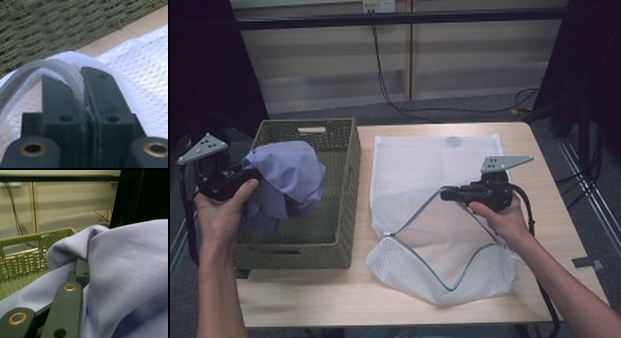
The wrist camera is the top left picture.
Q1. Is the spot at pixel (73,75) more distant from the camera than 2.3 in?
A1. Yes

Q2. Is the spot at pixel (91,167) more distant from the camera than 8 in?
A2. No

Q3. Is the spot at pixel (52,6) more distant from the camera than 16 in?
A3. No

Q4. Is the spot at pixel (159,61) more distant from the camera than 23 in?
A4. No

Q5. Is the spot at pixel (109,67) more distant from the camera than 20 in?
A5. No

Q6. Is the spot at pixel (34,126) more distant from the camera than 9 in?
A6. No

